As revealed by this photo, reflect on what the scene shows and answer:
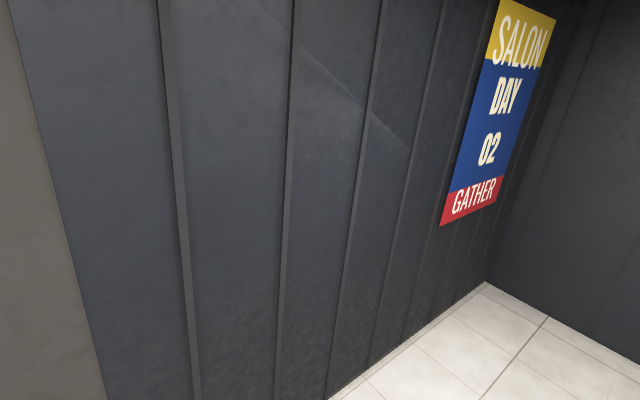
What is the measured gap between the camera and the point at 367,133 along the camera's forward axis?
1485mm

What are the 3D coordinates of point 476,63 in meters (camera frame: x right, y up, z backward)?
(0.906, 0.791, -1.895)

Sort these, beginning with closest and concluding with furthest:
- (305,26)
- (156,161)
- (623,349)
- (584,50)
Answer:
(156,161) < (305,26) < (584,50) < (623,349)

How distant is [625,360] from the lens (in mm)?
2843

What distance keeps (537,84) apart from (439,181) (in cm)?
131.5

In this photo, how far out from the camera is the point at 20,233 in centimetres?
82.0

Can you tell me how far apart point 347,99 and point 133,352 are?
1.238 m

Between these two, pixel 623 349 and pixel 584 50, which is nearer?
pixel 584 50

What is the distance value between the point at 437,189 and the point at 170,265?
1.679 meters

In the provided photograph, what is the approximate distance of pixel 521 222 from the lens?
331.0cm

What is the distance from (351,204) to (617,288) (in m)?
2.792

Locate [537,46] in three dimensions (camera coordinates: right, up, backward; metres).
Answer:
(1.499, 1.058, -2.254)

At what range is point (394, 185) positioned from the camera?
1813 mm

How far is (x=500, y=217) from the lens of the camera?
3224 millimetres

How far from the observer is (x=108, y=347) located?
1.078 meters

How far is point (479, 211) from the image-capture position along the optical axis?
9.173ft

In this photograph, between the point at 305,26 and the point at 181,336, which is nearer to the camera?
the point at 305,26

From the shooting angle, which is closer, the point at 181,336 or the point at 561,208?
the point at 181,336

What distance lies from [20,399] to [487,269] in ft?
12.455

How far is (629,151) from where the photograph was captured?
259.6 centimetres

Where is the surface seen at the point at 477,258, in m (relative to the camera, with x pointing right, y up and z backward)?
(1.556, -0.578, -3.232)

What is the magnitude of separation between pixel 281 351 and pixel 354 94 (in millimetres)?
1321

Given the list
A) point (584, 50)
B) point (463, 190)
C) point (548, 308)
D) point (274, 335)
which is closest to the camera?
point (274, 335)
